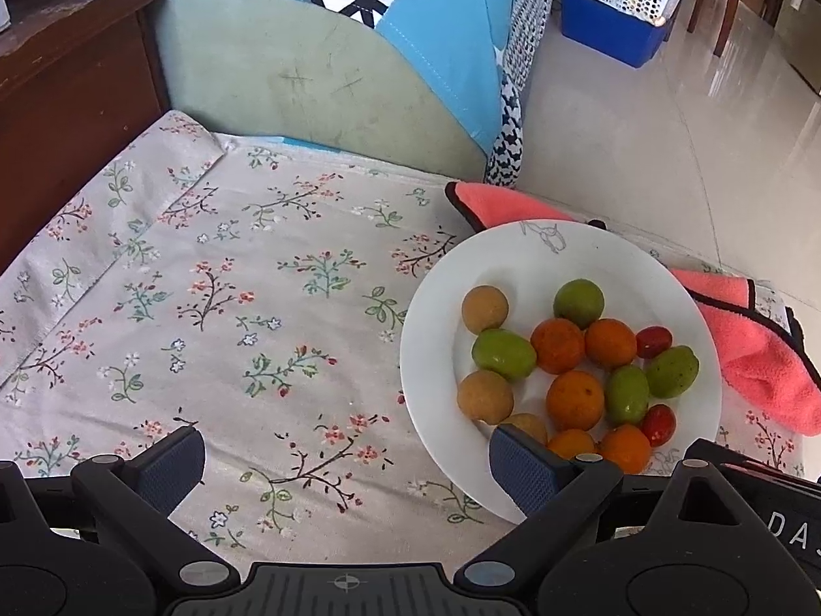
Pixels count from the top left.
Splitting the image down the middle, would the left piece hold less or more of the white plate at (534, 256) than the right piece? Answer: less
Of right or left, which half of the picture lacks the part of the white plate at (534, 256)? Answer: left
